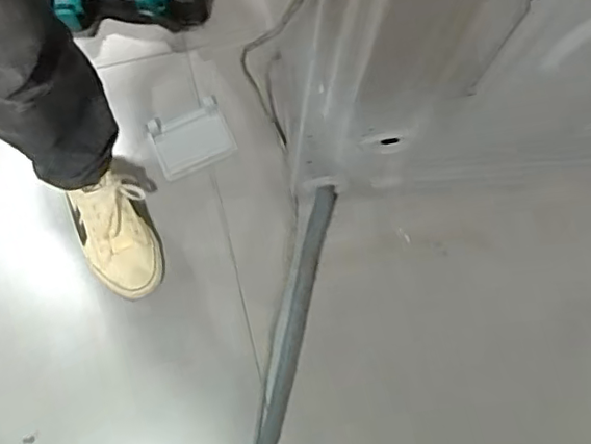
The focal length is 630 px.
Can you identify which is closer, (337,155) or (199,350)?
(337,155)

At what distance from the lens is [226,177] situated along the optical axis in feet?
3.166

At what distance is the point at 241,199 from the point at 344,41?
491 mm

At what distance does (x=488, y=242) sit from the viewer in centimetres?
95.6

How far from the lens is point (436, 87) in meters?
0.577

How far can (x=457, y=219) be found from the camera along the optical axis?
3.154 feet

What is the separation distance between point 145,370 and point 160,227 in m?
0.209

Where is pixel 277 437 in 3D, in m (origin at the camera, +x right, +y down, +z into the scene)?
(-0.026, 0.289, 0.863)

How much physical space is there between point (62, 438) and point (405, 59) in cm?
68.5

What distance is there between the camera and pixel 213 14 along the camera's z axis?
3.328ft

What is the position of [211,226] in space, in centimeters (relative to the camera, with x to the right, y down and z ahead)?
(-12.8, 0.6, 94.5)

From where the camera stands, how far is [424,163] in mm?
754

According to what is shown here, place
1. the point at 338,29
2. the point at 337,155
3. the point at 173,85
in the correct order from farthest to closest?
the point at 173,85
the point at 337,155
the point at 338,29

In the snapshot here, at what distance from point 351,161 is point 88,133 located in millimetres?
336

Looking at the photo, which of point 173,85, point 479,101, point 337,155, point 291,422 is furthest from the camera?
point 173,85

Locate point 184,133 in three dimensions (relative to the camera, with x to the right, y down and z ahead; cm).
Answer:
(-17.5, -14.0, 96.9)

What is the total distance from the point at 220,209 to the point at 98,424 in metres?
0.352

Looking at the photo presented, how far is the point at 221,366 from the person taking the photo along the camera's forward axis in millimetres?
891

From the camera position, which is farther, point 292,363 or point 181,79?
point 181,79

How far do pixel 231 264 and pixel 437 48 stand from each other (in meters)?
0.516

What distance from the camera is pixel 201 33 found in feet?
3.307

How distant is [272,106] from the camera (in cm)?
96.9

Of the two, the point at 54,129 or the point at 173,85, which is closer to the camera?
the point at 54,129
